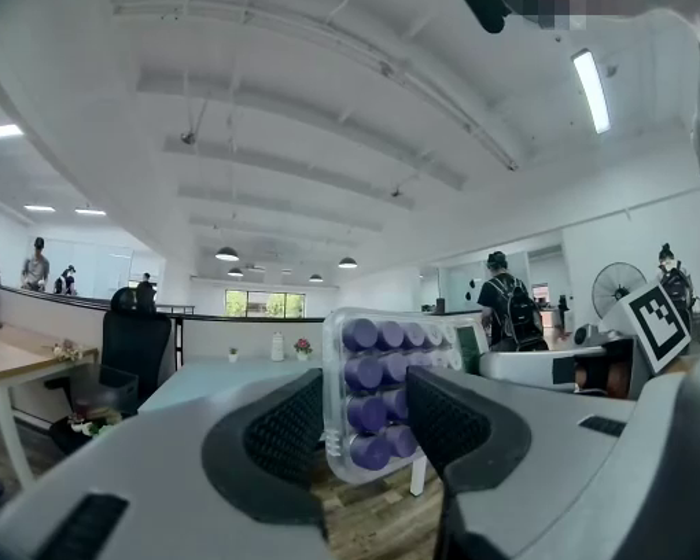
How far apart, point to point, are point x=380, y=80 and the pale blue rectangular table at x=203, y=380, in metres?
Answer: ~3.13 meters
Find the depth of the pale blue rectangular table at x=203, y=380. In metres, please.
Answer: ~0.76 meters
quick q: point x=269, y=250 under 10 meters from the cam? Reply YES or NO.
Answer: YES
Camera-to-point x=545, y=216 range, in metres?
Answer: ~2.44 meters
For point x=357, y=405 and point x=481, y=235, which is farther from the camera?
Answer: point x=481, y=235
